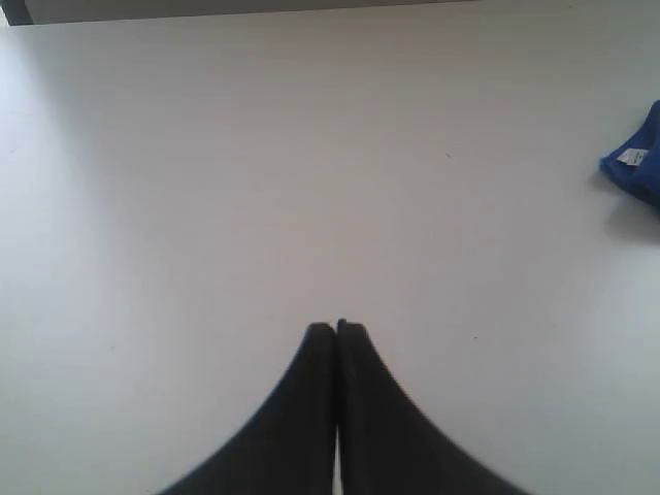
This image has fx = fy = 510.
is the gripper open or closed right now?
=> closed, or very nearly
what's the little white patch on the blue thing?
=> a small label or tag
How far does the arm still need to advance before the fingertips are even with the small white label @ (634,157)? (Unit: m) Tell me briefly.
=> The approach-axis offset between the TCP and the small white label @ (634,157) is 0.252 m.
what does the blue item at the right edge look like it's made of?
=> it looks like it's made of soft fabric.
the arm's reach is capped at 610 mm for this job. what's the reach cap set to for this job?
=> the reach is capped at 610 mm.
